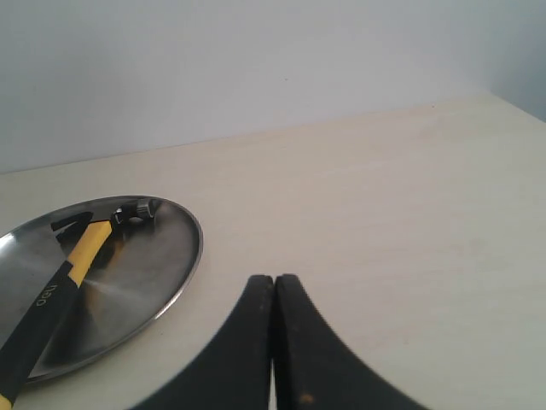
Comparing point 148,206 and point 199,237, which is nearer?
point 199,237

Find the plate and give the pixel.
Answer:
(161, 264)

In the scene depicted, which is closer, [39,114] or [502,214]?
[502,214]

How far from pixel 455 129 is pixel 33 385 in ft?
2.003

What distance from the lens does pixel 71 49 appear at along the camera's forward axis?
0.650 meters

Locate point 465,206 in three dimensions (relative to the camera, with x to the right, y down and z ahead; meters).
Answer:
(0.218, 0.020, 0.476)

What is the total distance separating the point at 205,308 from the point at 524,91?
2.254ft

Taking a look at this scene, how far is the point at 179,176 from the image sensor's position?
2.025 feet

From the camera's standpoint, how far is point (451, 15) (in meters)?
0.669

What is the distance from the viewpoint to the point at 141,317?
0.389 meters

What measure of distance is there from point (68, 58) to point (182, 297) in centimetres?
45.6

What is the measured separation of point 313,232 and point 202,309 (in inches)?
5.83

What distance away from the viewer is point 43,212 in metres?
0.595

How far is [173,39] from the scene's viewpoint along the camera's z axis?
25.74 inches

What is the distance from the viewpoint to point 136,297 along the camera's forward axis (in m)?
0.418

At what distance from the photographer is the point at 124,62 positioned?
0.667 meters

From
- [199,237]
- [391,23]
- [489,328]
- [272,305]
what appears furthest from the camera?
[391,23]

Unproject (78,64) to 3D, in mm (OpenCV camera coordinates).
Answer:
(-301, -194, 662)
